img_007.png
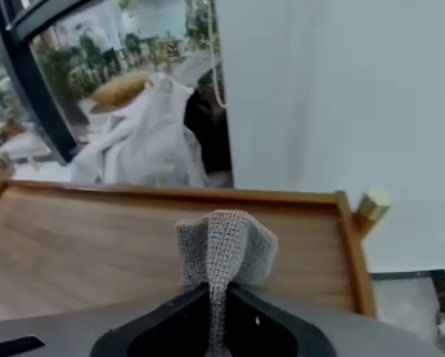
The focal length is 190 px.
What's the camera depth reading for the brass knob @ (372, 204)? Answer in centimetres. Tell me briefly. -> It's roughly 13.5 centimeters from the lens.
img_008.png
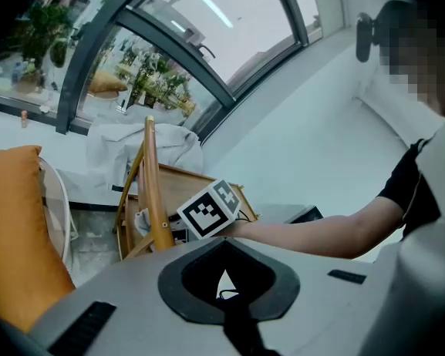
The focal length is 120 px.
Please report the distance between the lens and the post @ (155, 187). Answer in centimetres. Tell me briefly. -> I'd estimate 17.6 centimeters.
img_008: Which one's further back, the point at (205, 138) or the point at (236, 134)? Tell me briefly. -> The point at (205, 138) is the farther one.
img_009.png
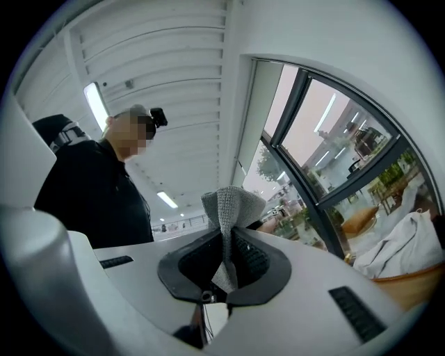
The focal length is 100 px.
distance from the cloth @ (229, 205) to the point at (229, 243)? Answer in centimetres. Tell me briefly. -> approx 3.8 centimeters
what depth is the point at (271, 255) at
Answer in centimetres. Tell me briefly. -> The point at (271, 255) sits about 5.6 centimeters away.
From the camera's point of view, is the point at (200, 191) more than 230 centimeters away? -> Yes.
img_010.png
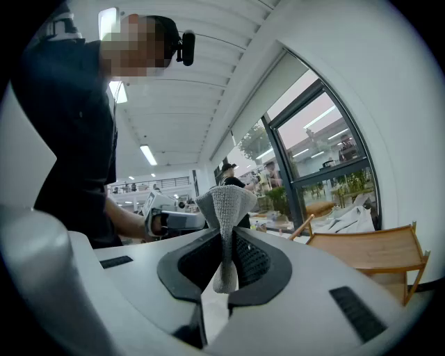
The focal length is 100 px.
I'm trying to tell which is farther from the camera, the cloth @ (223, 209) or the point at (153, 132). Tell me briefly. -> It's the point at (153, 132).
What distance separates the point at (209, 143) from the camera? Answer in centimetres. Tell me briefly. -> About 284.0 centimeters from the camera.
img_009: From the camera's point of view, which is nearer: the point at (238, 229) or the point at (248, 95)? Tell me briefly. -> Should be the point at (238, 229).
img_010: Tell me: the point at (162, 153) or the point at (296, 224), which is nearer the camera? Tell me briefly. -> Going with the point at (296, 224).
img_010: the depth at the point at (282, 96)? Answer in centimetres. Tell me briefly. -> 104.7 centimeters, roughly.
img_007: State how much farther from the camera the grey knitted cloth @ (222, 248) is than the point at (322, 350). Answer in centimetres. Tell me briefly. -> Close to 5.5 centimeters.
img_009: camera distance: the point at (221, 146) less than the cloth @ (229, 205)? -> No.
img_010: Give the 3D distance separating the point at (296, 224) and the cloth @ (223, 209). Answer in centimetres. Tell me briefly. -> That's roughly 141.1 centimeters.
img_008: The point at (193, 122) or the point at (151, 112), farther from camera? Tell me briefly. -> Probably the point at (193, 122).
